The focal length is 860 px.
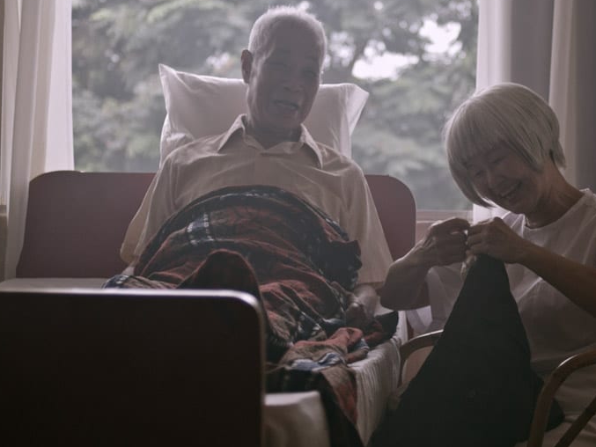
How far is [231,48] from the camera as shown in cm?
575

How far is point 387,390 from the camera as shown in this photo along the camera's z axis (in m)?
1.82

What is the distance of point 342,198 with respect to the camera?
229cm

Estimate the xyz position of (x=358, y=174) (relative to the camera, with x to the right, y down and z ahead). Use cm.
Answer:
(17, -13, 235)

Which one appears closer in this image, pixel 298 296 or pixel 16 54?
pixel 298 296

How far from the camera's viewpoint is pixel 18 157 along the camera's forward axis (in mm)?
2743

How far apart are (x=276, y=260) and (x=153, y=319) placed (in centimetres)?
71

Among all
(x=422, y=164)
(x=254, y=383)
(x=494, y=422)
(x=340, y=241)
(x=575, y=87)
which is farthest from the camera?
(x=422, y=164)

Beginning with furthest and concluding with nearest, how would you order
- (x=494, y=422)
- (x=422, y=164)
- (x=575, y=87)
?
(x=422, y=164) → (x=575, y=87) → (x=494, y=422)

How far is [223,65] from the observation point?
19.0 ft

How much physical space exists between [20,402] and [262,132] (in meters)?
1.28

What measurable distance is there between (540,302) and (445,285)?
27 centimetres

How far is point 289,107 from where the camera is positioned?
2.27 m

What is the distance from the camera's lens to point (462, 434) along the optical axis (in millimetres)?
1525

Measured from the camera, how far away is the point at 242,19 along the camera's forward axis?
567cm

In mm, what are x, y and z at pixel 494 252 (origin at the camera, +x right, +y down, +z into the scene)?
(365, 53, 1592)

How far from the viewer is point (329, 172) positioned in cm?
232

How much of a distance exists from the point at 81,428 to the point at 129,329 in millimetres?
152

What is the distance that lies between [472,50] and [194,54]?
1835 mm

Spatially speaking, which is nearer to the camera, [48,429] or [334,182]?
[48,429]

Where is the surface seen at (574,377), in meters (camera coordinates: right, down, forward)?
(0.55, 0.31, 1.69)

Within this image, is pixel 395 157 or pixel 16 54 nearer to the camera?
pixel 16 54

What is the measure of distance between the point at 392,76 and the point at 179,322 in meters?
4.79
